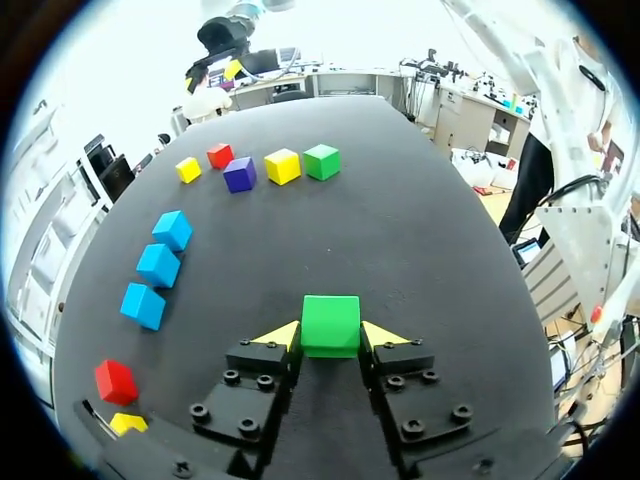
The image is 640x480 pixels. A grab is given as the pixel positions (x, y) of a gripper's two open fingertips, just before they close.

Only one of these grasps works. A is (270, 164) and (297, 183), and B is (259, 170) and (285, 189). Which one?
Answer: A

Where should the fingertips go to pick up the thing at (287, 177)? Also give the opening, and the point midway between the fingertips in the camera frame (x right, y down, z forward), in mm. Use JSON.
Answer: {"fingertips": [[265, 182], [300, 163]], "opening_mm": 53, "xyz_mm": [-56, -88, 243]}

